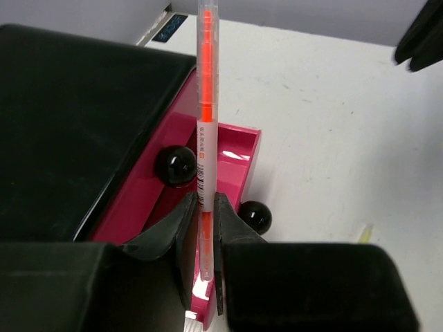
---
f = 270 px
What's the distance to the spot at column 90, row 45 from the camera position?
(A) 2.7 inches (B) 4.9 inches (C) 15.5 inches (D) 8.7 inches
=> (D)
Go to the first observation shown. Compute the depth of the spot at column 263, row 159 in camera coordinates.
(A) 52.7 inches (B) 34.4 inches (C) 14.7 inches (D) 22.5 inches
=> (C)
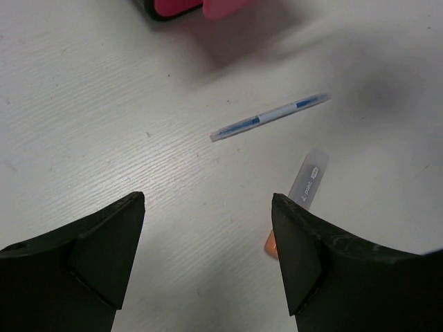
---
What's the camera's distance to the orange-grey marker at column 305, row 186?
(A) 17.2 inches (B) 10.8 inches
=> (B)
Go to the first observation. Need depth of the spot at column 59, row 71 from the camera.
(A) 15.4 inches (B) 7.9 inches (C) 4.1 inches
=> (B)
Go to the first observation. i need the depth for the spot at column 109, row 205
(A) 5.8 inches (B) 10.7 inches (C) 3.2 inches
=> (A)
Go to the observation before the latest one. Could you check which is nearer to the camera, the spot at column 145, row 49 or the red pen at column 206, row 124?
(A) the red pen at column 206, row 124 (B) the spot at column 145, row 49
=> (A)
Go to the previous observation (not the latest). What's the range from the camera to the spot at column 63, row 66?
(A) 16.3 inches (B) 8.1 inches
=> (B)
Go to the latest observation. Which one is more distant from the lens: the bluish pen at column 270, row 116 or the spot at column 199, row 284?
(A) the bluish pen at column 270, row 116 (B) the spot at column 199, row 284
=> (A)
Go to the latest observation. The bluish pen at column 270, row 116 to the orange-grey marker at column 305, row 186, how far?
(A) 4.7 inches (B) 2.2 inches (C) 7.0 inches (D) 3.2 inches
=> (D)
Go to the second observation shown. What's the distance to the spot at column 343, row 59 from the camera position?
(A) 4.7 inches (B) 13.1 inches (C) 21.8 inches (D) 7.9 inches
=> (B)
